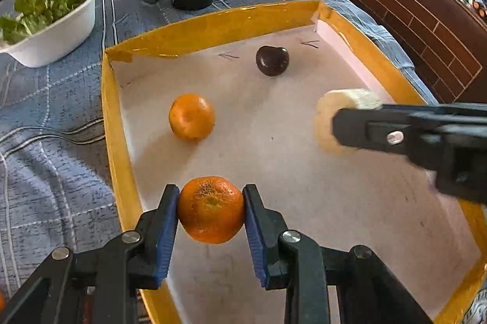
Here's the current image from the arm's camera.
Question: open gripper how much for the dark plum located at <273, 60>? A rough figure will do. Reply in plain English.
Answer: Roughly 3 cm.

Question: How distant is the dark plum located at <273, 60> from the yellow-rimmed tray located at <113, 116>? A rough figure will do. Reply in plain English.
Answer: Approximately 14 cm.

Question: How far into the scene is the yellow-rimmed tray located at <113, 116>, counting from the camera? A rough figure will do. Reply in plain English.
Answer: I'd say 16 cm.

